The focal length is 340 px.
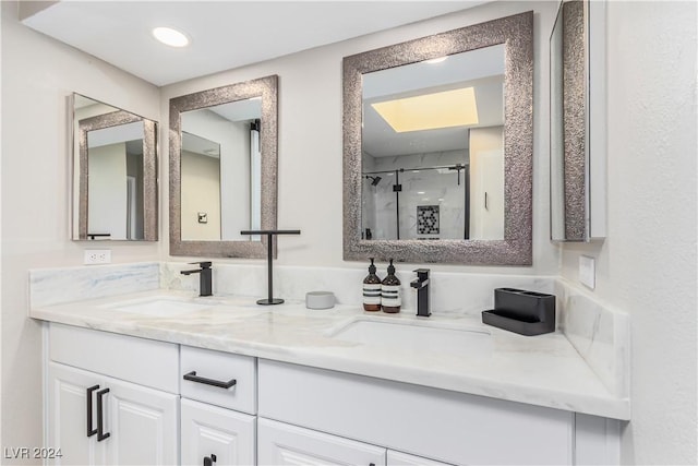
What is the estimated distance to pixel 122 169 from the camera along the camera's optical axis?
1755 millimetres

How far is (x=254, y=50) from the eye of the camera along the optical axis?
158cm

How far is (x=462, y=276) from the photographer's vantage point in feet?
4.17

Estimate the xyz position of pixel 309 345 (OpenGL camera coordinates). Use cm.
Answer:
(-11, -30, -90)

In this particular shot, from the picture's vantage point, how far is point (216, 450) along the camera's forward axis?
3.21ft

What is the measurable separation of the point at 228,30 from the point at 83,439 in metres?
1.71

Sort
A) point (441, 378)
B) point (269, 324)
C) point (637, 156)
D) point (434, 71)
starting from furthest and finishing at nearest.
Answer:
point (434, 71), point (269, 324), point (441, 378), point (637, 156)

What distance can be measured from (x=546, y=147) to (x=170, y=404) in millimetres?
1511

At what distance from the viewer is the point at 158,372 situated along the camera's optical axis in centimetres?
109

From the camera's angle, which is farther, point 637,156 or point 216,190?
point 216,190

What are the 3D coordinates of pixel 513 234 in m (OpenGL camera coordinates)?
(0.59, 0.00, -1.22)

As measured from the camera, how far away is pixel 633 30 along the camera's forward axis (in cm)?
62

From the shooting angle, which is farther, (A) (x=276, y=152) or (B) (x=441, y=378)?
(A) (x=276, y=152)

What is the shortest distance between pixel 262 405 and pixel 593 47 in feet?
3.96

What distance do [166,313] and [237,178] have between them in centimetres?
73

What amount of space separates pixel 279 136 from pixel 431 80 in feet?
2.42

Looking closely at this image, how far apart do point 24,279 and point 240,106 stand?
1.19 meters

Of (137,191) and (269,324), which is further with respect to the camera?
(137,191)

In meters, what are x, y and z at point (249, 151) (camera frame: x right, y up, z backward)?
(-0.50, 0.41, -1.68)

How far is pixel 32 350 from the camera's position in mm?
1381

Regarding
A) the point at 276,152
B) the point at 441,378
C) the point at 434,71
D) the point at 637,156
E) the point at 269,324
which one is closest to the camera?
the point at 637,156

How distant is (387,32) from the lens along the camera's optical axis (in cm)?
143

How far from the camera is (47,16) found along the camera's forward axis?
4.41 ft
